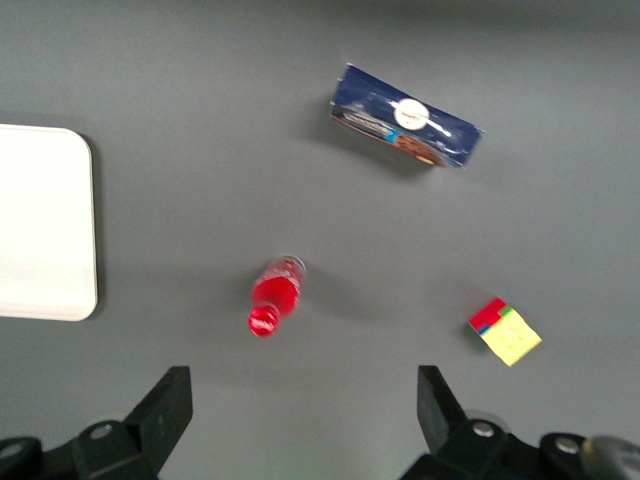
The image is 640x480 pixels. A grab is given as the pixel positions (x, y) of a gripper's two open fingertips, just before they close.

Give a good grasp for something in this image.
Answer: [[383, 145], [412, 83]]

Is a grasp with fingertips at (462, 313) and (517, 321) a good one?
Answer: No

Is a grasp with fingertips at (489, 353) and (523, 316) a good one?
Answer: Yes

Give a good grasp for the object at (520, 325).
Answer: [[479, 347], [524, 313]]

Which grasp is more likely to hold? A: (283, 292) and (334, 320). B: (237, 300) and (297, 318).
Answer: B

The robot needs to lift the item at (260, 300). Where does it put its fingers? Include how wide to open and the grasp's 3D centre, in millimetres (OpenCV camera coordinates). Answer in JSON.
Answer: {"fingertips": [[244, 292], [294, 323]], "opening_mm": 60, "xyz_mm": [-56, 69, 392]}

